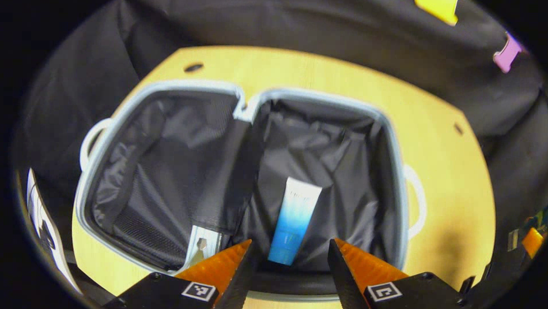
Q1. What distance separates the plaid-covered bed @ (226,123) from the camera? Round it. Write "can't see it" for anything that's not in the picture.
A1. can't see it

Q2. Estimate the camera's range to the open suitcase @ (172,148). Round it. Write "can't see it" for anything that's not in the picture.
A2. Roughly 24 centimeters.

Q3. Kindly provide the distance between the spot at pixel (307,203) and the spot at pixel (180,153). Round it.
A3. My estimate is 19 centimeters.

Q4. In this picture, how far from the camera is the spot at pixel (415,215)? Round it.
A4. I'd say 25 centimeters.

